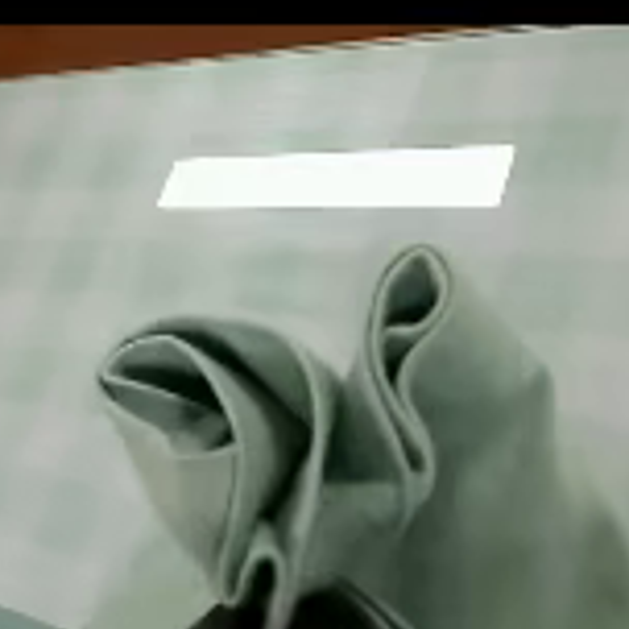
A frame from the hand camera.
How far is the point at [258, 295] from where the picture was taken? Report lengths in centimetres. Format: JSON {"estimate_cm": 54.0}
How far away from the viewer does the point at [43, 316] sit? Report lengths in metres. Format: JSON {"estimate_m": 0.626}
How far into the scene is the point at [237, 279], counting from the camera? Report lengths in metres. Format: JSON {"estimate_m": 0.554}
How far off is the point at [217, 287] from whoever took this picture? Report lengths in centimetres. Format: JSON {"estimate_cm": 55.9}
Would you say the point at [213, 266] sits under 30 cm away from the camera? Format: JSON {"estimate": false}
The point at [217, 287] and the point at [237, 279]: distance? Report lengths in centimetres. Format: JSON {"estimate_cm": 1.4}
